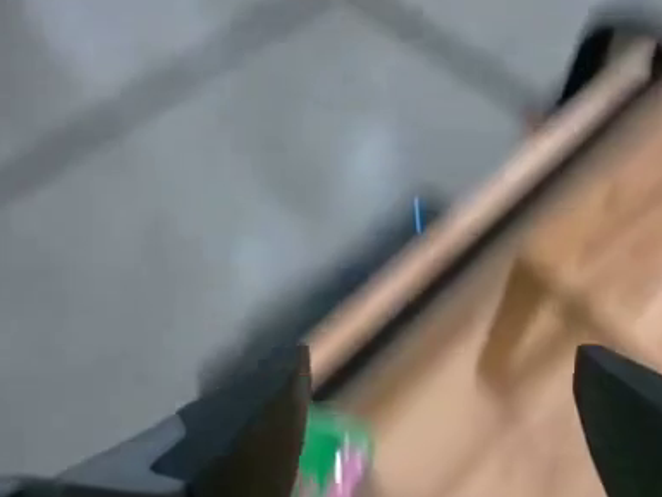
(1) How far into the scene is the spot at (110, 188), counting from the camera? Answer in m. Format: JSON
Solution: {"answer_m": 1.485}
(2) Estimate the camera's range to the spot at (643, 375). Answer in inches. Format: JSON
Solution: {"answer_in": 3.3}
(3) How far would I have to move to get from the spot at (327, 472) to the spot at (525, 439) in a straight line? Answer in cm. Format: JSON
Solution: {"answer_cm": 17.7}
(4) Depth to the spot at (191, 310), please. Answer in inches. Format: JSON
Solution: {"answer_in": 49.8}
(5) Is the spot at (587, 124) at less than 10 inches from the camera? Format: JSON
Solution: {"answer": false}
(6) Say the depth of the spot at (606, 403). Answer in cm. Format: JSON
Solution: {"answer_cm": 8.7}
